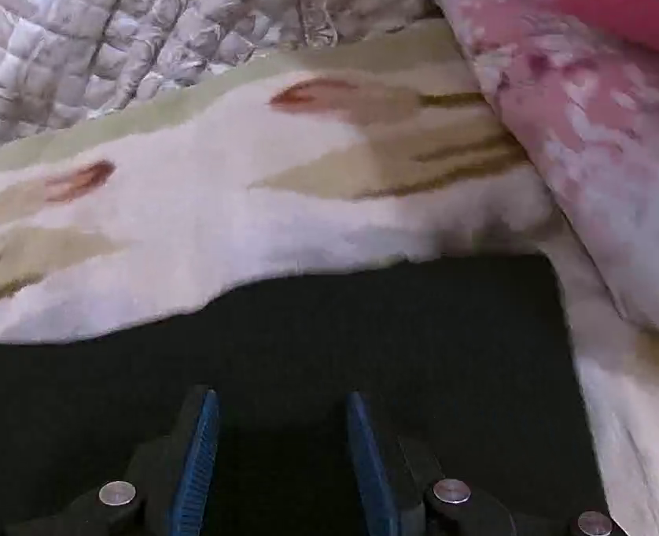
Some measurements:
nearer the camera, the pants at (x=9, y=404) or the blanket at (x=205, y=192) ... the pants
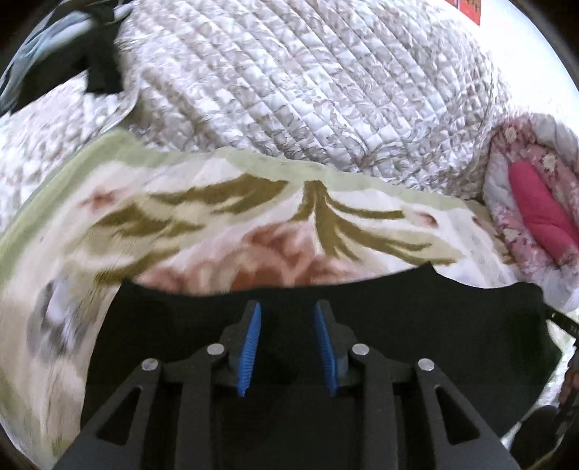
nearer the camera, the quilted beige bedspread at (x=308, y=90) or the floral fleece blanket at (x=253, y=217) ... the floral fleece blanket
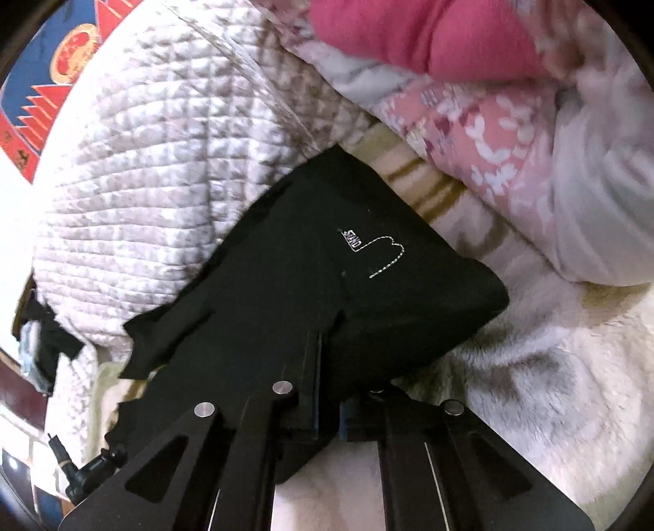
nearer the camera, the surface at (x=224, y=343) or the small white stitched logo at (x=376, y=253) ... the small white stitched logo at (x=376, y=253)
